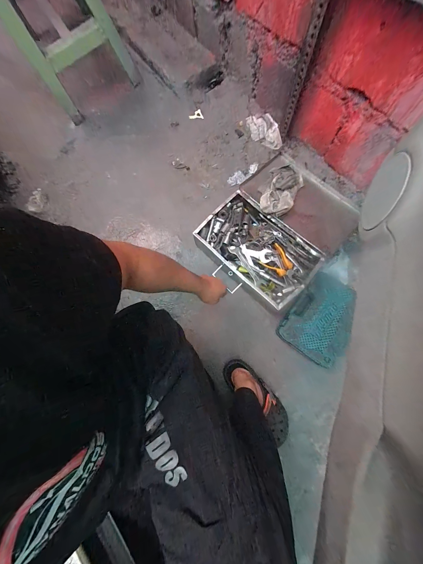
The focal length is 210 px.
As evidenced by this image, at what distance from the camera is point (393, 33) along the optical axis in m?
0.485

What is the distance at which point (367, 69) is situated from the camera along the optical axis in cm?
56.5

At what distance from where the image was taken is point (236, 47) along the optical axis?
82.6 centimetres

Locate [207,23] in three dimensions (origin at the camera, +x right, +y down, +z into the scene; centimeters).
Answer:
(-1.5, -106.9, 85.8)

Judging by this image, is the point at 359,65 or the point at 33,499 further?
the point at 359,65

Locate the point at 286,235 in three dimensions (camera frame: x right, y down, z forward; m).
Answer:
(0.262, -0.163, 0.727)

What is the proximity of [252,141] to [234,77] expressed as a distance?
29.6 cm

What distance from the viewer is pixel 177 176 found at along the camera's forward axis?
3.063 ft

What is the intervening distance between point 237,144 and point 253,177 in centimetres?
25.5

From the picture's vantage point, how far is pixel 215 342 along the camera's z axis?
0.770 metres

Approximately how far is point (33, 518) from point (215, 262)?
2.478 ft

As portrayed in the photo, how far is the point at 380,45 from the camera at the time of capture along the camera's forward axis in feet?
1.692

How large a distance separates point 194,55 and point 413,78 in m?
0.953

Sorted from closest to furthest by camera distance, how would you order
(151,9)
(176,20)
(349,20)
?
(349,20) → (176,20) → (151,9)

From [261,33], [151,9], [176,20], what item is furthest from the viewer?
[151,9]

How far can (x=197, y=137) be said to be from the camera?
1.025 metres

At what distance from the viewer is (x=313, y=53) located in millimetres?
641

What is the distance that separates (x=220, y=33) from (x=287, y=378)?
4.500 ft

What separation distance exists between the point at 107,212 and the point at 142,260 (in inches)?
29.60

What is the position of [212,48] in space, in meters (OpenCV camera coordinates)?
(0.006, -1.021, 0.906)

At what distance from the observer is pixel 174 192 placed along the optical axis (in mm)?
930

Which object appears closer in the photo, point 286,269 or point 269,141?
point 286,269

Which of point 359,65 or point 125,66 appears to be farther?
point 125,66
